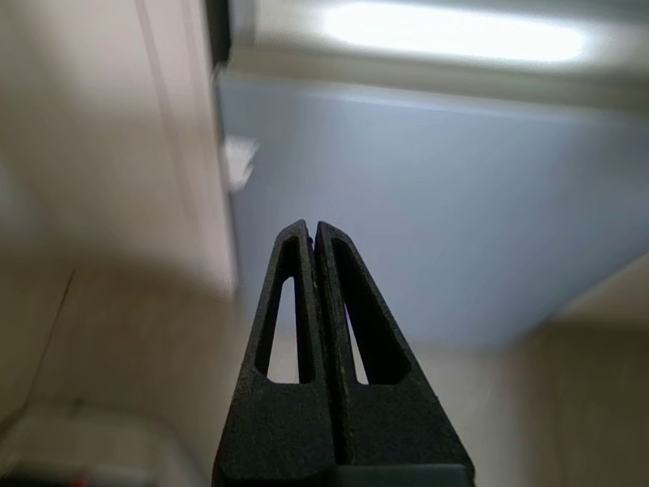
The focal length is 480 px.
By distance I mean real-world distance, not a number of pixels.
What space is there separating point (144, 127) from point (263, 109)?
0.25 metres

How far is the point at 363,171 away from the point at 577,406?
0.88 metres

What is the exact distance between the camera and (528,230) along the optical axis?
717 millimetres

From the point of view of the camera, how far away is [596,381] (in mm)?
1192

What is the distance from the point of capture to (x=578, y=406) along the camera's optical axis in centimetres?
116.2

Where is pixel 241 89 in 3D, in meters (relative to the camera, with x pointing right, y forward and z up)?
(-0.090, 0.512, 0.164)

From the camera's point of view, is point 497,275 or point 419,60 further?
point 497,275

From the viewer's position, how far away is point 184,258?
3.403 feet

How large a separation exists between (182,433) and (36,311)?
0.47 m

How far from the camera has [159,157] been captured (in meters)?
0.75

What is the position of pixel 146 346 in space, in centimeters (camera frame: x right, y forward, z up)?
(-42.5, 111.5, -24.4)

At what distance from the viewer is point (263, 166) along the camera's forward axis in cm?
62.1

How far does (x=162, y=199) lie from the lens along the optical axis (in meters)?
0.85

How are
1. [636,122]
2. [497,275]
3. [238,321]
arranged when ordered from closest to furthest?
[636,122], [497,275], [238,321]

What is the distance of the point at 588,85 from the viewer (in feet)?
1.78

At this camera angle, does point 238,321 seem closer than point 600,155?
No

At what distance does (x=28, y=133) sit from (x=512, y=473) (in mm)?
1149

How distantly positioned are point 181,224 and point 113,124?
0.896 feet

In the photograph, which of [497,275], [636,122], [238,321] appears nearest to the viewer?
[636,122]

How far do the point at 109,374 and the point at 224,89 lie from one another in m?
0.83

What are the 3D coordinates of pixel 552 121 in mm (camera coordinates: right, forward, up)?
(237, 537, 127)

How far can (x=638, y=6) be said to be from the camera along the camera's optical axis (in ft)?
1.69

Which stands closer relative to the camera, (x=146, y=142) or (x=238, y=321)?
(x=146, y=142)
